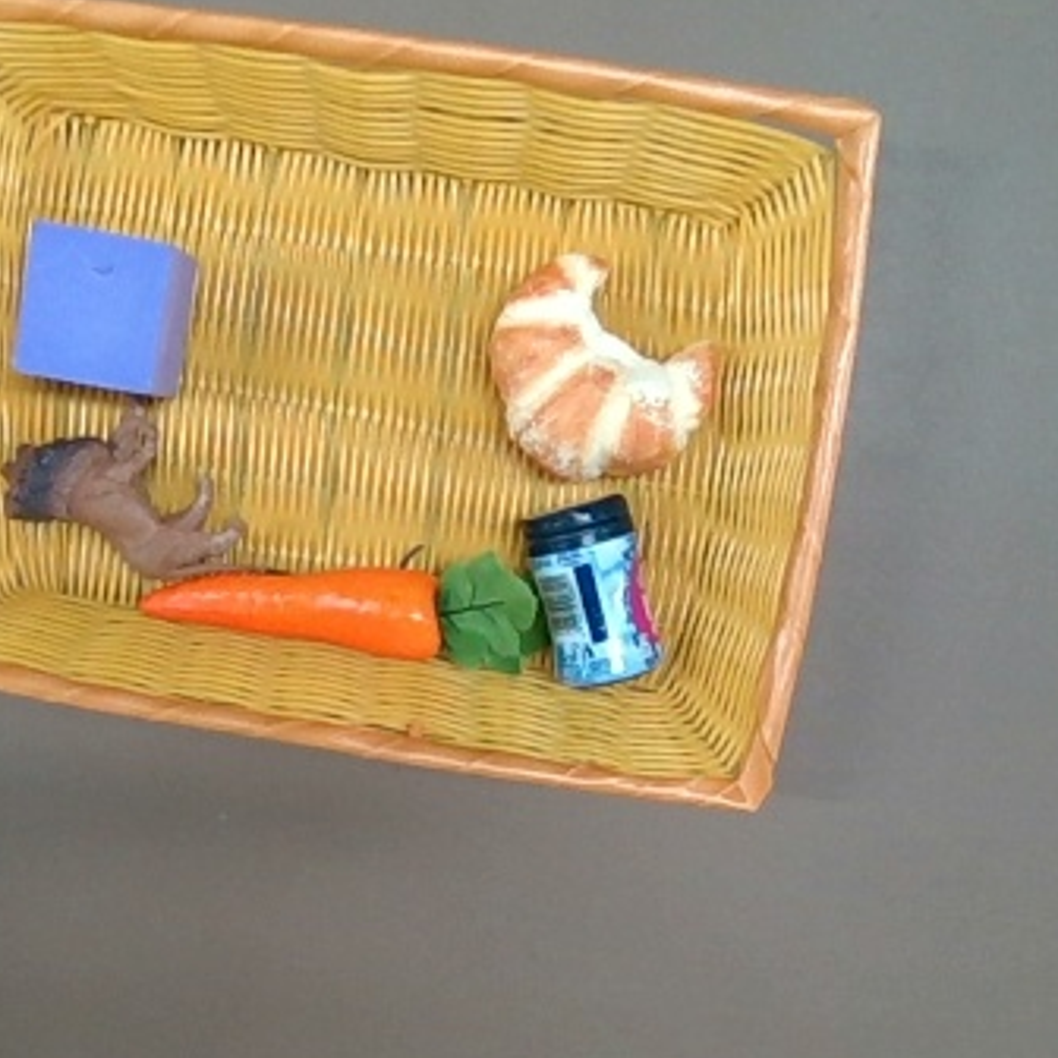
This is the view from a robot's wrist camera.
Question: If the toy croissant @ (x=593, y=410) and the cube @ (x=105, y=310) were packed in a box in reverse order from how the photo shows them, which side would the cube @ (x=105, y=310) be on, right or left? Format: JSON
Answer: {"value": "right"}

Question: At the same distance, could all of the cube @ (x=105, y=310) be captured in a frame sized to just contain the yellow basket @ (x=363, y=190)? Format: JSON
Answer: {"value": "yes"}

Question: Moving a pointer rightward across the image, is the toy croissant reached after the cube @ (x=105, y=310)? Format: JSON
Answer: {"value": "yes"}

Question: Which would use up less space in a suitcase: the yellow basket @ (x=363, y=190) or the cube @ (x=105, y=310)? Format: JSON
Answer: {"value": "the cube"}

